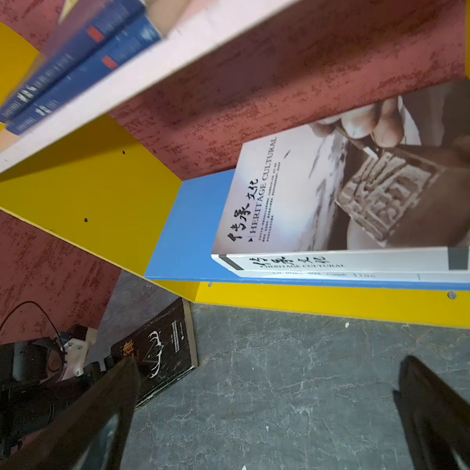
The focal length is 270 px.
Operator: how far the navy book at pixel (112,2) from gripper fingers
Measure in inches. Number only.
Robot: 5.6
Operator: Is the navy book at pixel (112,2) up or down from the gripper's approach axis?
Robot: up
